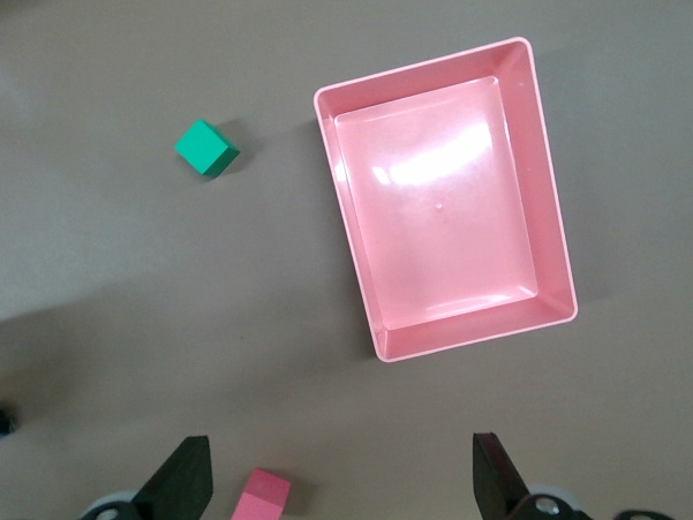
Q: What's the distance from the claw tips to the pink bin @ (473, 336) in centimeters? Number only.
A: 40.4
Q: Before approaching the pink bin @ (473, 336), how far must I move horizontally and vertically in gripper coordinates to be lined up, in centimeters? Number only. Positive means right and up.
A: 13.8, -5.4
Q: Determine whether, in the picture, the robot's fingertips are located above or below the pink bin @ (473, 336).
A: below
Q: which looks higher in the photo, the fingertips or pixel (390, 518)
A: the fingertips
